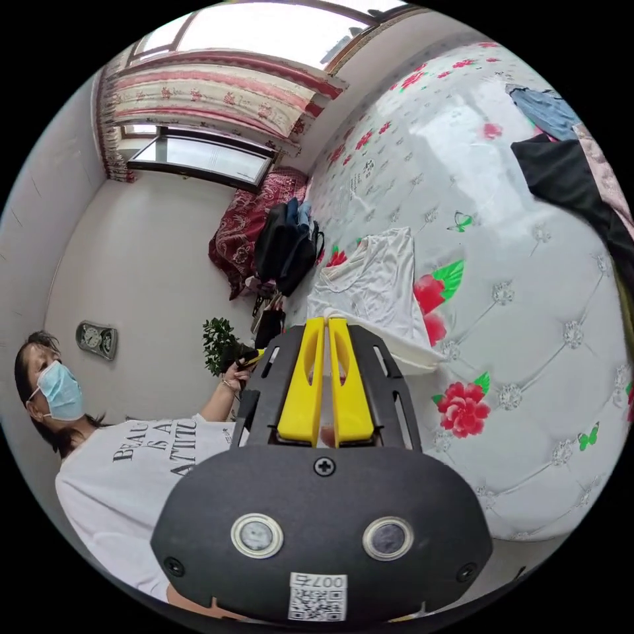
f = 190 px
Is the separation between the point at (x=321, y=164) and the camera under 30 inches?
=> No
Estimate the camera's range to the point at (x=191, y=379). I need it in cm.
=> 153.1 centimetres
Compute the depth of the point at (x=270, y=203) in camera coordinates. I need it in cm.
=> 152.3 centimetres
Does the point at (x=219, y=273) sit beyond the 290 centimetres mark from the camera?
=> No
